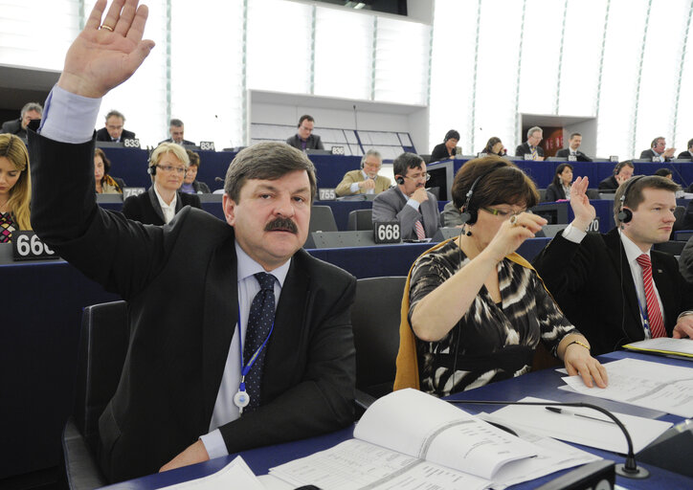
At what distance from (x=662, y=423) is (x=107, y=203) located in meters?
4.13

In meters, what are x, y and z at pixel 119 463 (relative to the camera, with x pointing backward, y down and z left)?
(-1.02, 0.45, 0.47)

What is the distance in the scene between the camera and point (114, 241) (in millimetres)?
1022

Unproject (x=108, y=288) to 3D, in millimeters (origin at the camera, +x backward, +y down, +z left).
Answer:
(-1056, 93, 508)

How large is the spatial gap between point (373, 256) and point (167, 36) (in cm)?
886

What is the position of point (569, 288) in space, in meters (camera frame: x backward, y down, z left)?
(-2.01, 0.18, -0.90)

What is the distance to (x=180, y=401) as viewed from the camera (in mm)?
1049

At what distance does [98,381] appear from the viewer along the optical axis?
116 cm

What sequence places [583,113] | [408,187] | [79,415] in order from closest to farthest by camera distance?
1. [79,415]
2. [408,187]
3. [583,113]

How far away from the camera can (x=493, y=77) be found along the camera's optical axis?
1287 centimetres

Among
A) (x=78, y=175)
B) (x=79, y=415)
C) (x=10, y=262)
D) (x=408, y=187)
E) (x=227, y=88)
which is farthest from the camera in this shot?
(x=227, y=88)

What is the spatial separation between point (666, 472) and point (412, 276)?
82cm

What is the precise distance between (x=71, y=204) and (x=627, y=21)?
1613 cm

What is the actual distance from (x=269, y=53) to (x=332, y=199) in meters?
6.63

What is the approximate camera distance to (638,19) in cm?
1352

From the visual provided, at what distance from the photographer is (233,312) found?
1.07 metres

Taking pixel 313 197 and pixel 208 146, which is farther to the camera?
pixel 208 146

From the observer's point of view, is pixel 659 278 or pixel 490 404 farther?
pixel 659 278

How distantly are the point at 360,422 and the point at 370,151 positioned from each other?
549cm

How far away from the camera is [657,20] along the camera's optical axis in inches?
537

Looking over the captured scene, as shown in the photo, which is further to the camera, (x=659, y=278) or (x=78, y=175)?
(x=659, y=278)

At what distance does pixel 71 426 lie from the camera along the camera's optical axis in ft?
3.84

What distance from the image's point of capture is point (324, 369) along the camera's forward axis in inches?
44.3
